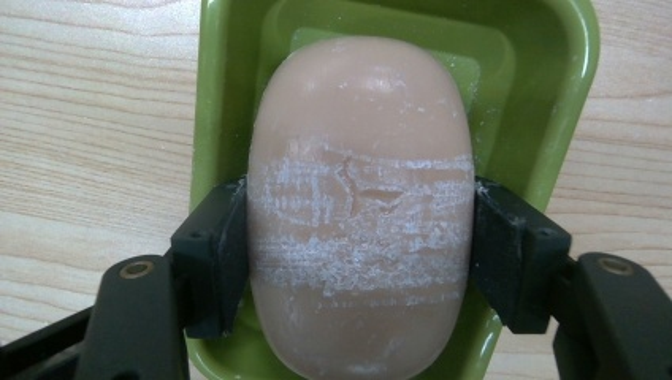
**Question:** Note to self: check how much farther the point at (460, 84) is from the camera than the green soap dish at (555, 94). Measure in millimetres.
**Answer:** 22 millimeters

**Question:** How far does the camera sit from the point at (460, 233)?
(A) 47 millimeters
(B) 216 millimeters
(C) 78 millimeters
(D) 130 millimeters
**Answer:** (C)

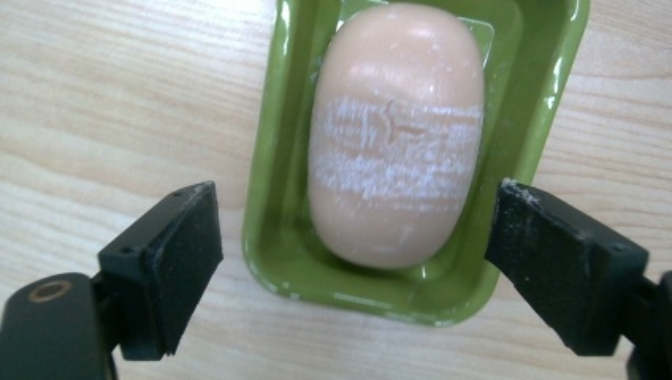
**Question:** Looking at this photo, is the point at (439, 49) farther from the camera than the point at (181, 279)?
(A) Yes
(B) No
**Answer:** (A)

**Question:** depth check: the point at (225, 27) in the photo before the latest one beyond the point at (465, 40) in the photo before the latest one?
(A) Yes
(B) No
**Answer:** (B)

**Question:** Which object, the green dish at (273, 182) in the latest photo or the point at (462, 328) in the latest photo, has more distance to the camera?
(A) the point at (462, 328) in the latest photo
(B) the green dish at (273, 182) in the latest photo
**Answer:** (A)

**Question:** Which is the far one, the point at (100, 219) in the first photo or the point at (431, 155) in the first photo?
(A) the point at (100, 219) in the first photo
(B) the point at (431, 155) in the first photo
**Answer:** (A)

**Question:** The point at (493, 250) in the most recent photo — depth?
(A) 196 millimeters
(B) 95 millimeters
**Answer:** (B)

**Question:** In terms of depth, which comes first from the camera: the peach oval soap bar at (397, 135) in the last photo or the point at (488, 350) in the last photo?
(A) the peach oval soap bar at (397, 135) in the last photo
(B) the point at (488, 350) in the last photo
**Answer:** (A)

